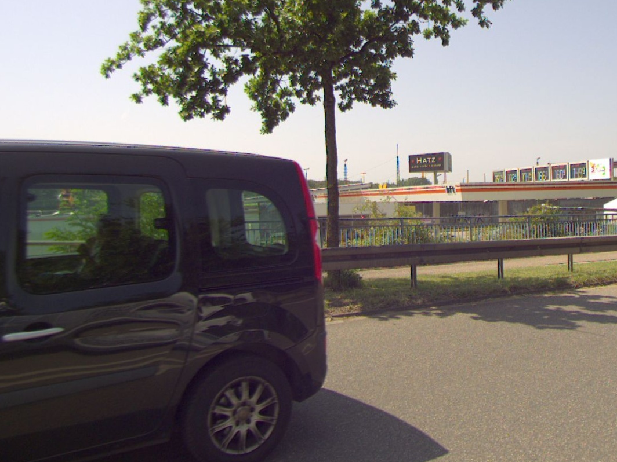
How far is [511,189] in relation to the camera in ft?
85.2

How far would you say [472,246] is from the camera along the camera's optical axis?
9327 mm

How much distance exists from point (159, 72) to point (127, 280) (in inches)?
286

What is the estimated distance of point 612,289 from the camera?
8989 millimetres

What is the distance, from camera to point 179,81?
28.1 ft

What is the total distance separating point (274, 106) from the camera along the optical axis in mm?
11317

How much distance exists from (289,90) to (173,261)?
7.92 meters

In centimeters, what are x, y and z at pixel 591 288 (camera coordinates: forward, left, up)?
(917, -478, -94)

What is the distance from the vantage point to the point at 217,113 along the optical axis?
9360mm

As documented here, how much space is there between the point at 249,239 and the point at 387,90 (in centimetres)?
680

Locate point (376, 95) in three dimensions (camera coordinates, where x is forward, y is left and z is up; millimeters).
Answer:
(9505, -1151, 2197)

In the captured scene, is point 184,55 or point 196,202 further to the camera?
point 184,55

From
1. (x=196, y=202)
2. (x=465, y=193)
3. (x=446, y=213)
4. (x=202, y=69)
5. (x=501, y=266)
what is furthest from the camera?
(x=465, y=193)

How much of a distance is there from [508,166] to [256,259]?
116ft

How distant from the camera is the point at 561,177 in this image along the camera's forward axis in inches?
1041

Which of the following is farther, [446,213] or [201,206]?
[446,213]

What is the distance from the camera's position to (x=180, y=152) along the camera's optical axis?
3.93m

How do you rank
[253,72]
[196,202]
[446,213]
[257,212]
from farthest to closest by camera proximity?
[253,72]
[446,213]
[196,202]
[257,212]

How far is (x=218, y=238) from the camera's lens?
12.0ft

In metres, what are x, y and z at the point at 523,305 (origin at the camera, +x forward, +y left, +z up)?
(7.66, -2.98, -1.01)

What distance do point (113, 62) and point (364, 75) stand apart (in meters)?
3.89

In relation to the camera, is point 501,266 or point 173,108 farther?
point 501,266

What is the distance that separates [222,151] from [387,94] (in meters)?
6.28
